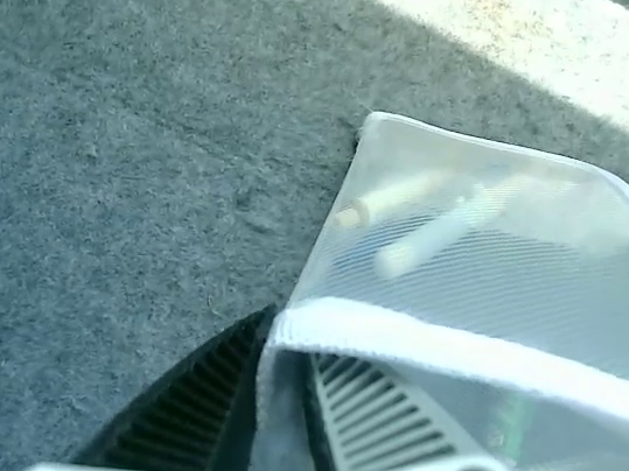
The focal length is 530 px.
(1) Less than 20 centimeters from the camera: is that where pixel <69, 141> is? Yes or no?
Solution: No.
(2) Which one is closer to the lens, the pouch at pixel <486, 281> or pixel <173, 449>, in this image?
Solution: Pixel <173, 449>.
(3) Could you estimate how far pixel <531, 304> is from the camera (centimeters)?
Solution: 26.2 centimeters.
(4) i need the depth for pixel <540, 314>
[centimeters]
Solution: 26.1 centimeters.
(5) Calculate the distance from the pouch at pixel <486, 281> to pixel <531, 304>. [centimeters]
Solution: 2.5 centimeters.
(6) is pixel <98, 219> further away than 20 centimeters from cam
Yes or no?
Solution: Yes.
